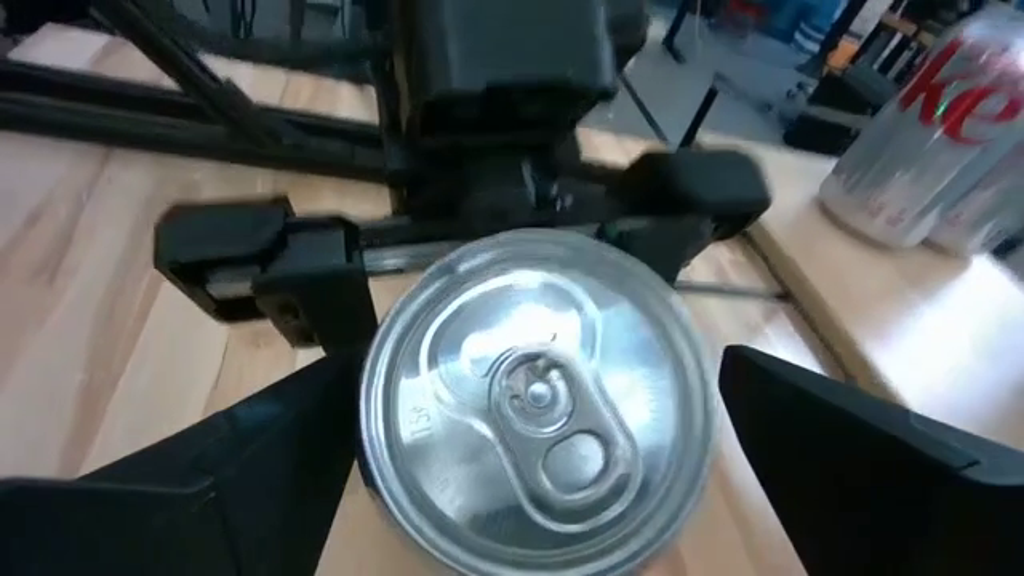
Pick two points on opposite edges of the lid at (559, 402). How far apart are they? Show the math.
True size ≈ 5.5 cm
Edges: (362, 402), (712, 402)
Size in pixels = 712 - 362 = 350 px
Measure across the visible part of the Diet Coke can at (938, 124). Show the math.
True size ≈ 6.0 cm
Edges: (901, 93), (992, 169)
Size in pixels = √((992 - 901)² + (169 - 93)²) = 119 px
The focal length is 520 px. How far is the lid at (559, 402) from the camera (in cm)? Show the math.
Depth = focal length × true size / size in pixels = 520 × 5.5 / 350 = 8.2 cm
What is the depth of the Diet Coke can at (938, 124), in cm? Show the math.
Depth = focal length × true size / size in pixels = 520 × 6.0 / 119 = 26.2 cm
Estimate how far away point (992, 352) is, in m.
0.259
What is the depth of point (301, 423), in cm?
7.6
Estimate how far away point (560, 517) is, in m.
0.076
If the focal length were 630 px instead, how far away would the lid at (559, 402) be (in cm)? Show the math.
Depth = focal length × true size / size in pixels = 630 × 5.5 / 350 = 9.9 cm
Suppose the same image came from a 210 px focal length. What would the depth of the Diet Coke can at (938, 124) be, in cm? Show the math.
Depth = focal length × true size / size in pixels = 210 × 6.0 / 119 = 10.6 cm
